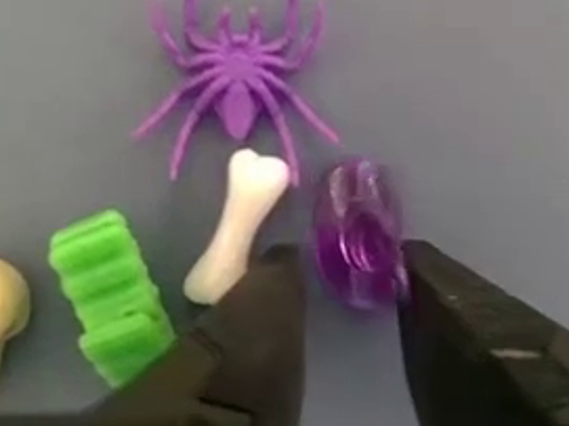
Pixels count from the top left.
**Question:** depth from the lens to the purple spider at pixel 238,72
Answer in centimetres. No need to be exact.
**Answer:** 10

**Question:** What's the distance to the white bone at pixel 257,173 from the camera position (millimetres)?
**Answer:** 103

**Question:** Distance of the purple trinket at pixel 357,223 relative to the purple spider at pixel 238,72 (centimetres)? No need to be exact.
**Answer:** 3

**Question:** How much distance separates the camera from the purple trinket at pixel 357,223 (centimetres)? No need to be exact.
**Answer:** 10

